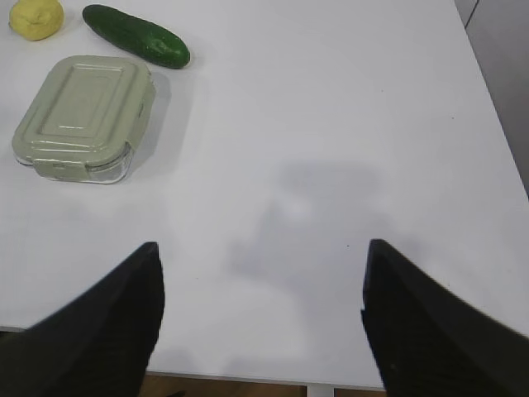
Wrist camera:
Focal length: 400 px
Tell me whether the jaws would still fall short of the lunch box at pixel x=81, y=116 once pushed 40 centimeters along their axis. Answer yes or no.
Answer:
No.
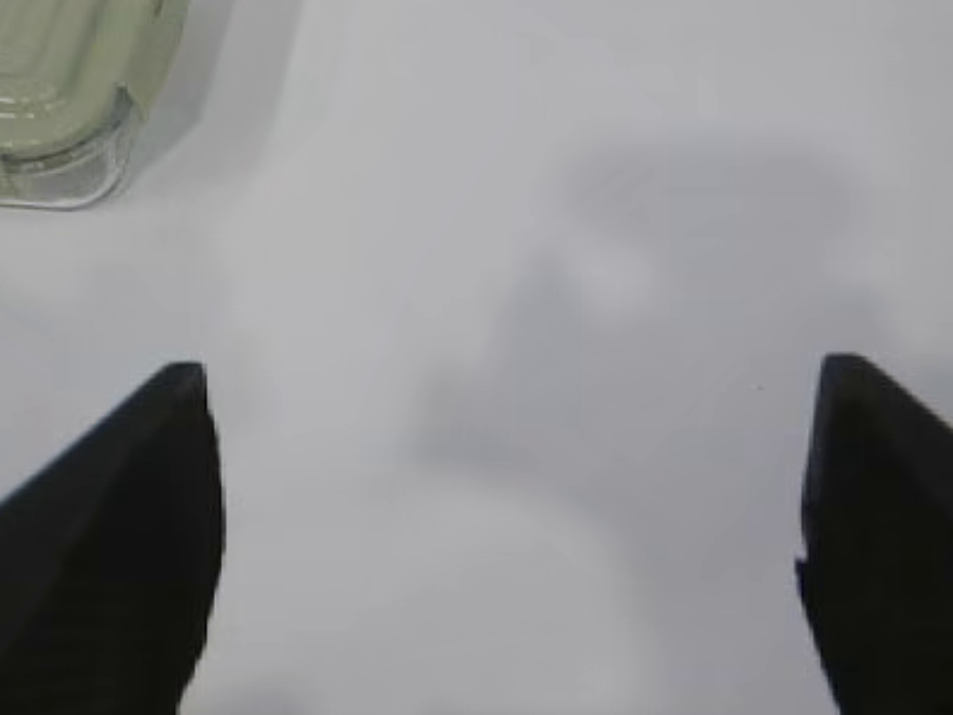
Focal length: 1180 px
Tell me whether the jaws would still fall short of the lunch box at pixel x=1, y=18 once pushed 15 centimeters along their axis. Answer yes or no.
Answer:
Yes.
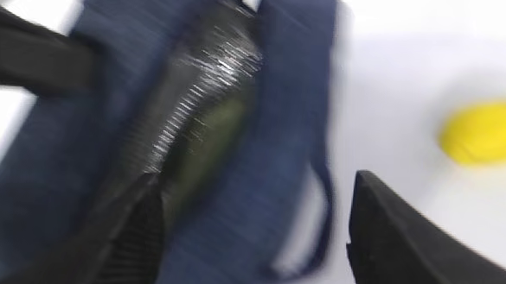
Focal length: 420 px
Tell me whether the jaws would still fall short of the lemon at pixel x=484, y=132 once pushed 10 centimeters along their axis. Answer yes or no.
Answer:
Yes.
